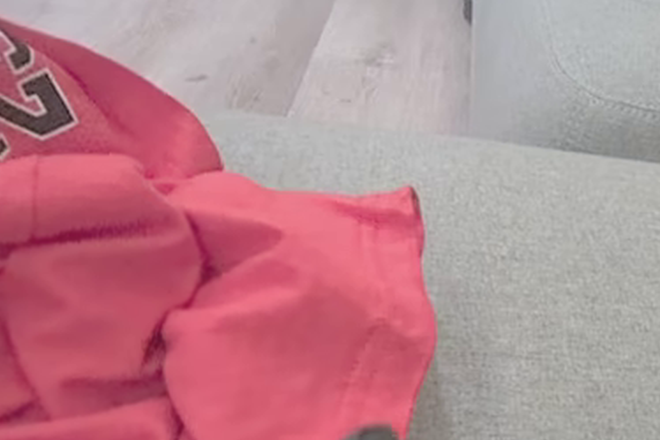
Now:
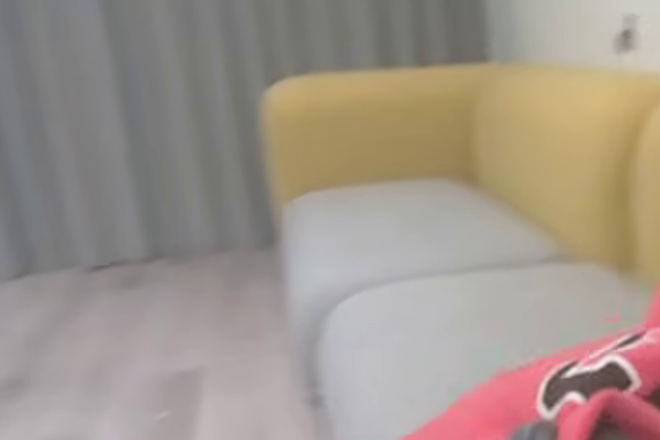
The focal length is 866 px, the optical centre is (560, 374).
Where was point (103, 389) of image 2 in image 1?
out of view
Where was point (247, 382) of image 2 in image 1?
out of view
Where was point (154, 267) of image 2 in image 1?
out of view
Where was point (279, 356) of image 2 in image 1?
out of view
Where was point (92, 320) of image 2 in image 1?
out of view
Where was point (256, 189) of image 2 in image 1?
out of view
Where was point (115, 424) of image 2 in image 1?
out of view
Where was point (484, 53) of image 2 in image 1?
out of view
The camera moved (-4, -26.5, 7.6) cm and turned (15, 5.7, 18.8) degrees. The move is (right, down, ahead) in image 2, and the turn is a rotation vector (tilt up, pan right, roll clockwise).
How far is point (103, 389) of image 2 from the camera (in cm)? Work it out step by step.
In image 1: out of view, so can't triangulate
Depth by eye ≈ 213.6 cm
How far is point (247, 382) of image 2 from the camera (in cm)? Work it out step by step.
In image 1: out of view, so can't triangulate
Depth by eye ≈ 213.8 cm
